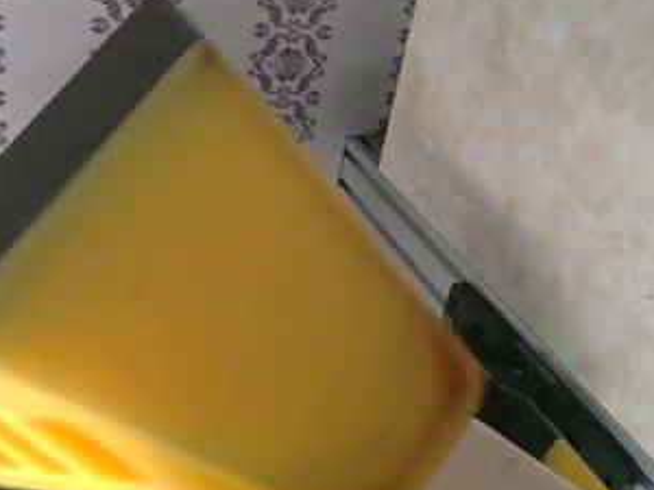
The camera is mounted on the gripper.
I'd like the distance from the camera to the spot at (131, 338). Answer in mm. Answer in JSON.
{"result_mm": 65}
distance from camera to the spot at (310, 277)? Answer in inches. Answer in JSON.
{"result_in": 2.6}
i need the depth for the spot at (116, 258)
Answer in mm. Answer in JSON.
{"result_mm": 66}
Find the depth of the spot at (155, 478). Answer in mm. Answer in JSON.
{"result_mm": 73}
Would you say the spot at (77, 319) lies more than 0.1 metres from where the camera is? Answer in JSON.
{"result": false}
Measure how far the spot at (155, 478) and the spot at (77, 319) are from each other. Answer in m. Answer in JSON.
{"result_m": 0.017}
